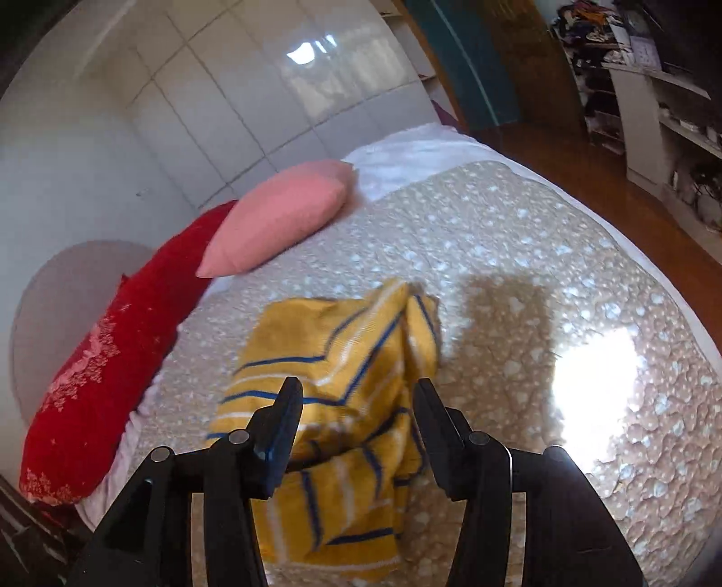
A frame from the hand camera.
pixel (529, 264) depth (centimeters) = 26
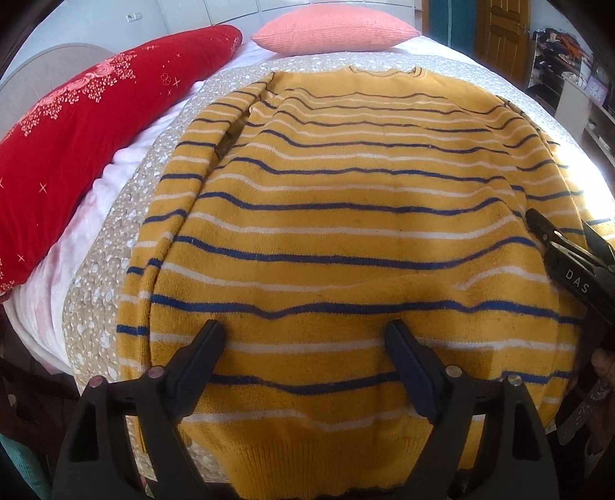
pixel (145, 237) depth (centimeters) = 15
